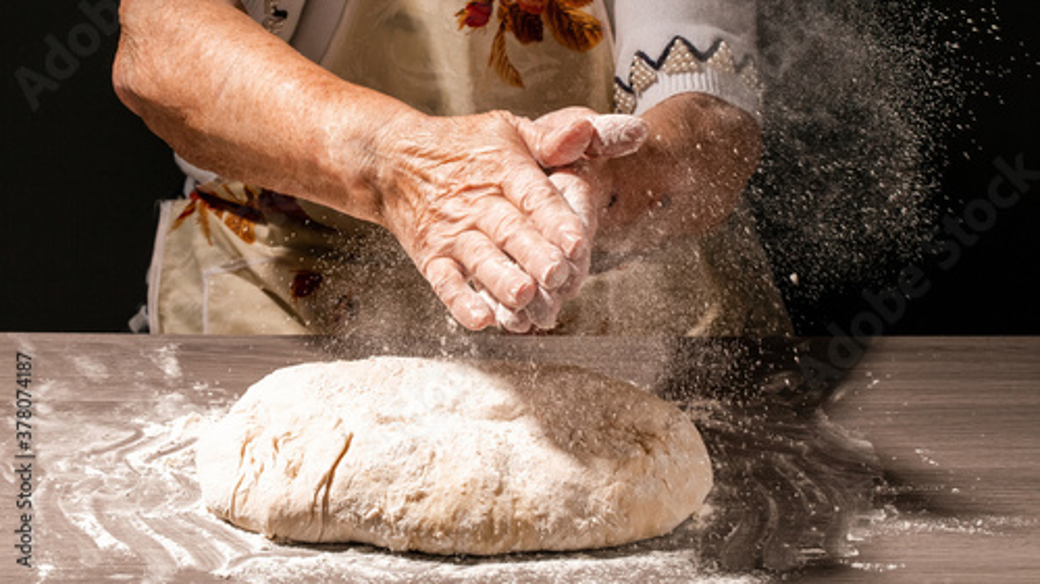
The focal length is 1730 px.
The range from the camera to the dough located at (454, 458) is 1.10 metres.
The distance from the camera to point (699, 158) is 1.36 metres.
The picture puts point (306, 154) at a depth of 1.25 metres.
The distance from point (154, 5) to the dough located at (454, 458) is 0.51 metres.
In the real scene, point (306, 154) and point (489, 225) are separated by 0.22 metres, point to point.
Point (154, 5) appears at a camera distance of 1.39 metres.
Point (489, 225) is at a depth of 1.09 metres.
